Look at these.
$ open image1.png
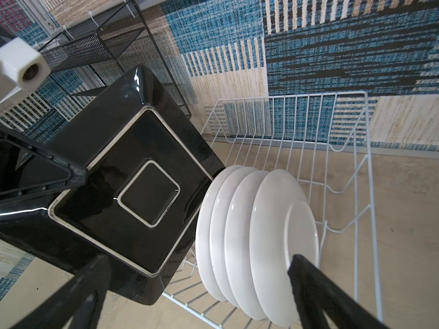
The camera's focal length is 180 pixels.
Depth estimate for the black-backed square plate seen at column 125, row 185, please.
20.4 cm.
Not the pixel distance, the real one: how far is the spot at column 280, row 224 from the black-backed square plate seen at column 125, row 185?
19.5 cm.
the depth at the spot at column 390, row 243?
34.6 cm.
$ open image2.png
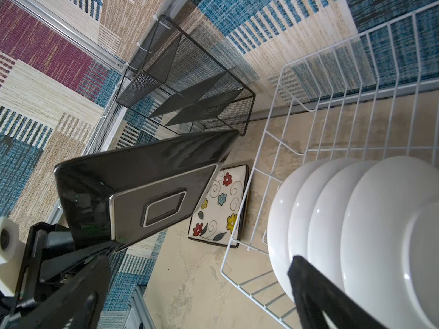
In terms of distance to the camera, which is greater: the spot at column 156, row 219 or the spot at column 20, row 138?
The spot at column 20, row 138.
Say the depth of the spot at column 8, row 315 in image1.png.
43.2 cm.
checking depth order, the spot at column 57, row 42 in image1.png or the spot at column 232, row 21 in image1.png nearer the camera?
The spot at column 232, row 21 in image1.png.
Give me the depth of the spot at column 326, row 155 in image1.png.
45.1 cm.
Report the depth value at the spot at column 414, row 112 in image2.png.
34.7 cm.
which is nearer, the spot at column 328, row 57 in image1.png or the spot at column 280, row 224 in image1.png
The spot at column 280, row 224 in image1.png.
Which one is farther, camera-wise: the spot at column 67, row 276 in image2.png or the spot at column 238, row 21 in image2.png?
The spot at column 238, row 21 in image2.png.
